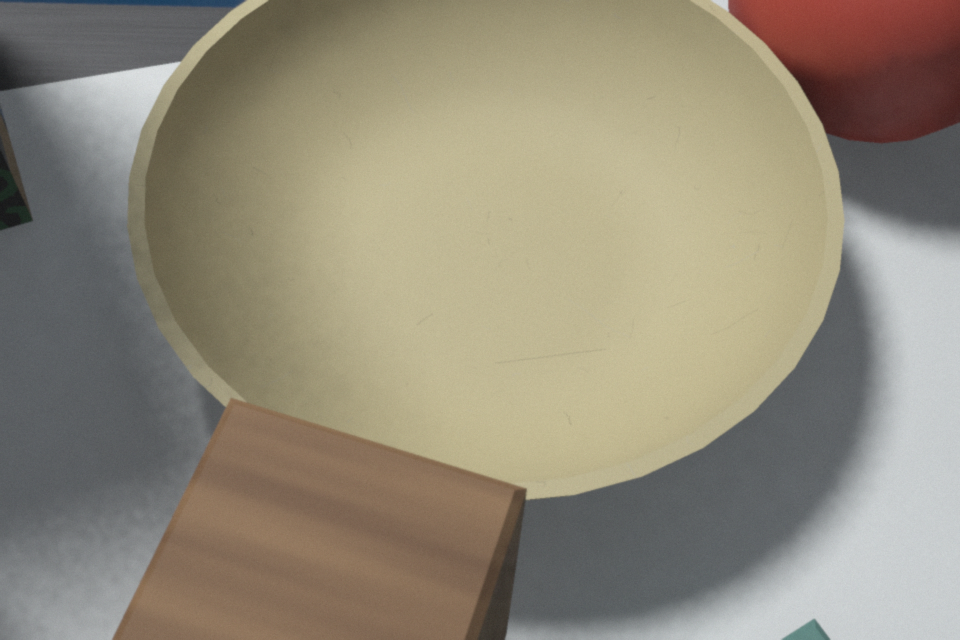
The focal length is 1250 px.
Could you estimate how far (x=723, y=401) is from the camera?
0.213m

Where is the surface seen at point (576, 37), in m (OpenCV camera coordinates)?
(0.021, -0.060, 0.268)

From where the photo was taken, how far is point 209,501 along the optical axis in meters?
0.159

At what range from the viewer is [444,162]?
0.263 meters

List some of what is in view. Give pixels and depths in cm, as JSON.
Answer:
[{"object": "bowl", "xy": [489, 226], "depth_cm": 25.5}]

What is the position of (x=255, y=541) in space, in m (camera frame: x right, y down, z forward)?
(-0.028, 0.028, 0.156)

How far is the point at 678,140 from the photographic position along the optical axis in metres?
0.260

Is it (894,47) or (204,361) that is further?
(894,47)

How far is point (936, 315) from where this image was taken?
0.824 ft

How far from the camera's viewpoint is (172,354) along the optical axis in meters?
0.242

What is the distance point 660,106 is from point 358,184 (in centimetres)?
6.5

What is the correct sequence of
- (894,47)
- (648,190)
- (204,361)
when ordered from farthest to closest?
(648,190) > (894,47) > (204,361)

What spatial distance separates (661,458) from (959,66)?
100 mm

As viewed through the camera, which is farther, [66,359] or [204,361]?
[66,359]

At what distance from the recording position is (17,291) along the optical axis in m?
0.248

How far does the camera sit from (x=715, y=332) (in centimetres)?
23.4

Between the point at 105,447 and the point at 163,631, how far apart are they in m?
0.088

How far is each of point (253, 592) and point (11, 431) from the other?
0.100 metres
